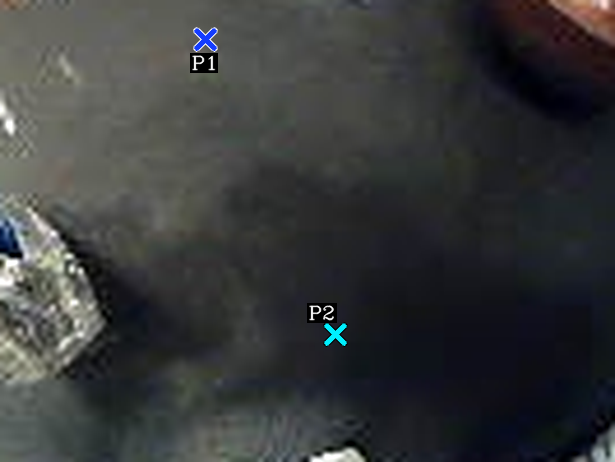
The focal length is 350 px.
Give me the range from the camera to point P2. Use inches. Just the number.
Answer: 7.3
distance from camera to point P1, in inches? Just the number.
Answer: 8.9
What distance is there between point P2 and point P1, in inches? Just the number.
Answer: 8.4
